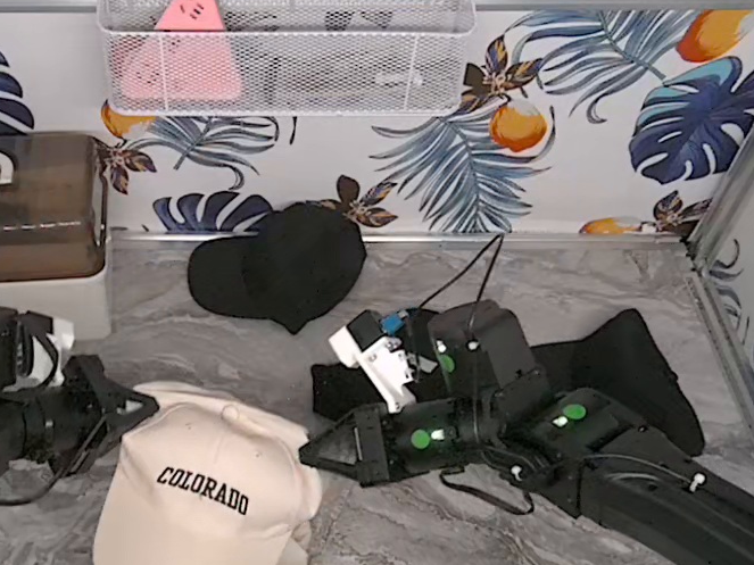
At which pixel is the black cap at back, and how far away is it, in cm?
(312, 251), 119.0 cm
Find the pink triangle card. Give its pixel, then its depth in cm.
(187, 58), 90.5 cm
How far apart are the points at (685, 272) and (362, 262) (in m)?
0.478
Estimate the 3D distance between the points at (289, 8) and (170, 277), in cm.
40.9
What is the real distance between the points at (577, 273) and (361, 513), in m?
0.505
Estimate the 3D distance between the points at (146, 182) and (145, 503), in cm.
57.3
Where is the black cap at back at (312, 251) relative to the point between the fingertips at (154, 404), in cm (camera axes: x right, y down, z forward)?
17.6, -18.3, 38.3
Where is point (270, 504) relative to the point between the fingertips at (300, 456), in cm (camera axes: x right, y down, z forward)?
-2.8, 4.0, -1.5
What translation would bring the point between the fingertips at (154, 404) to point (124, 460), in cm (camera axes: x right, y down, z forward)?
-2.4, 5.0, -2.6
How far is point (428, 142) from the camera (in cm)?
114.3
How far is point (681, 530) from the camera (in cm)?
52.2
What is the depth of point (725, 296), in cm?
123.0
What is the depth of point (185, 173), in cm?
118.1
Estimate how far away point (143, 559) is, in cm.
74.2
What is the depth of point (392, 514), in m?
0.967
